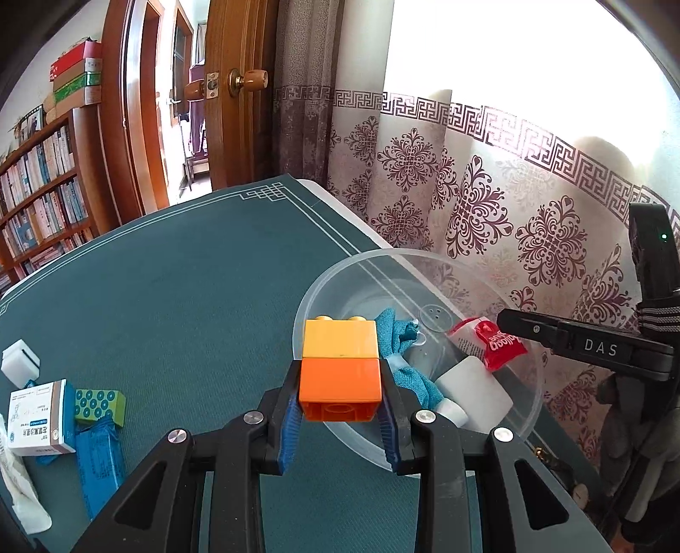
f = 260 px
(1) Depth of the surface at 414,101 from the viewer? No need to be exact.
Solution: Its depth is about 38 cm.
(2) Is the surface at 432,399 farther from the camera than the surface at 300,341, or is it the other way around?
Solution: Farther: the surface at 300,341
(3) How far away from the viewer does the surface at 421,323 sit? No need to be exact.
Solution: Roughly 25 cm.
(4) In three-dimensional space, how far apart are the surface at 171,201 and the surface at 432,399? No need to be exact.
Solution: Looks like 271 cm.
